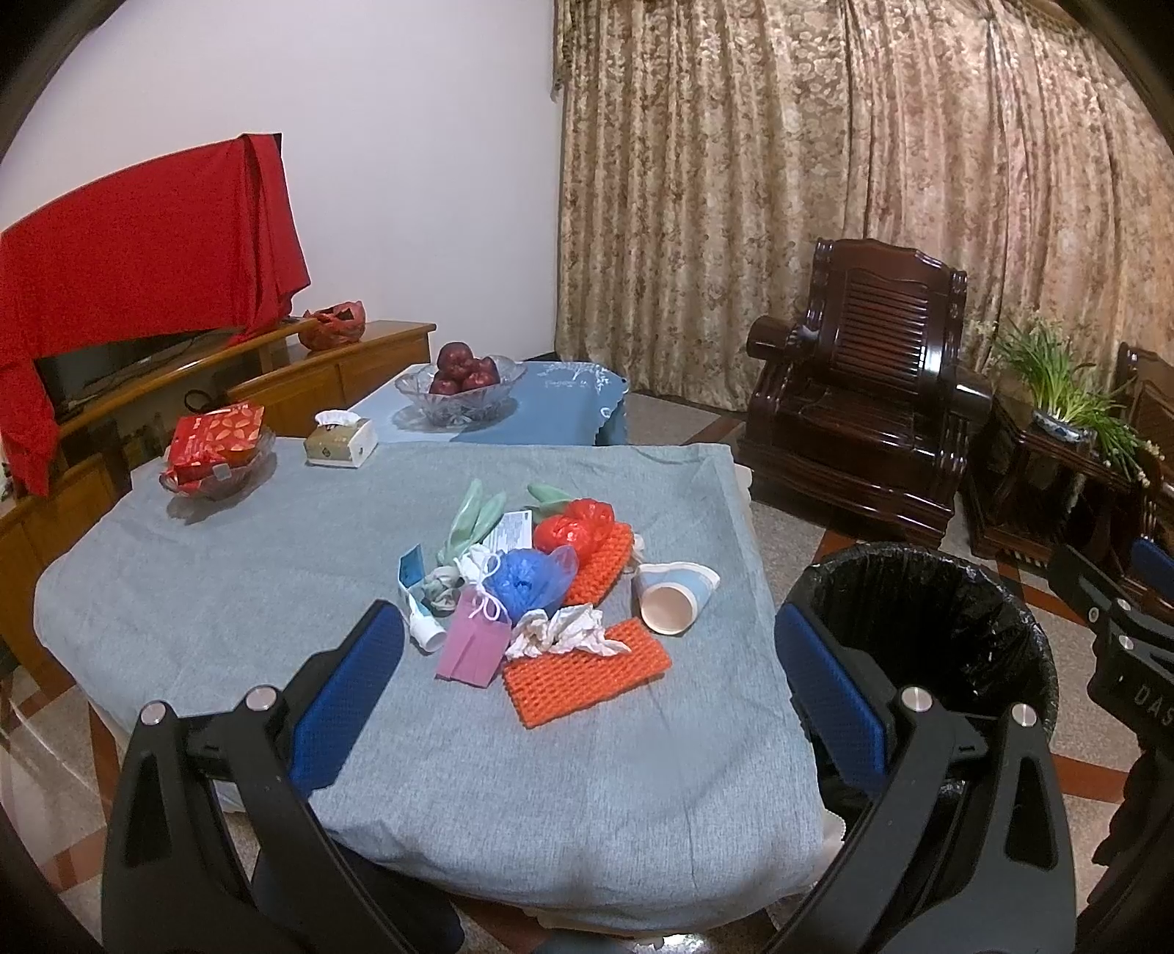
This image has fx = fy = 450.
Turning the picture 90 degrees clockwise into portrait, which half would hold the black-lined bin at (947, 624), the top or bottom? bottom
Would you need to add to the worktop at (221, 588)'s x-coordinate to reach the centre's x? yes
Between the worktop at (221, 588) and the image centre, which has the smaller pixel x-coordinate, the object or the centre? the object
